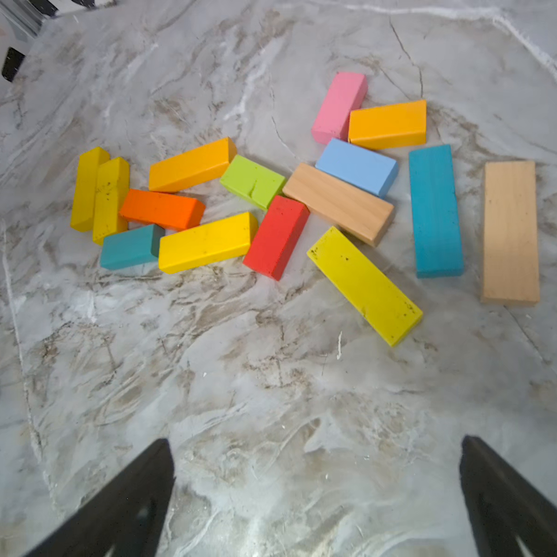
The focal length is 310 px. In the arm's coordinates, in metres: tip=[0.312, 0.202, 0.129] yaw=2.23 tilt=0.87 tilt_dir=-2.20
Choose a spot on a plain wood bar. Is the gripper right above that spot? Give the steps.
Plain wood bar: at (509, 231)
Where the gripper would land: (378, 429)
Gap right in the image: about 0.090 m
Gap up in the image: about 0.108 m
Image right, in the arm's axes = (cos(yaw), sin(yaw)) = (cos(2.23), sin(2.23)) = (-0.612, 0.790)
Image up, in the arm's axes = (-sin(yaw), cos(yaw)) = (-0.790, -0.612)
Move = gap right * image right + gap up * image up = 0.090 * (-0.612, 0.790) + 0.108 * (-0.790, -0.612) = (-0.140, 0.005) m
Goal = tip + move = (0.312, 0.202) + (-0.140, 0.005) = (0.172, 0.207) m
Distance to move = sqrt((-0.140)^2 + 0.005^2) = 0.140 m
Lined up (within 0.02 m)? 0.140 >= 0.02, so no
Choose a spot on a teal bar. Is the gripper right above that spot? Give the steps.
Teal bar: at (434, 209)
Where the gripper would land: (378, 429)
Gap right in the image: about 0.049 m
Gap up in the image: about 0.130 m
Image right, in the arm's axes = (cos(yaw), sin(yaw)) = (cos(2.23), sin(2.23)) = (-0.612, 0.790)
Image up, in the arm's axes = (-sin(yaw), cos(yaw)) = (-0.790, -0.612)
Move = gap right * image right + gap up * image up = 0.049 * (-0.612, 0.790) + 0.130 * (-0.790, -0.612) = (-0.133, -0.041) m
Goal = tip + move = (0.312, 0.202) + (-0.133, -0.041) = (0.179, 0.161) m
Distance to move = sqrt((-0.133)^2 + (-0.041)^2) = 0.139 m
Lined up (within 0.02 m)? 0.139 >= 0.02, so no
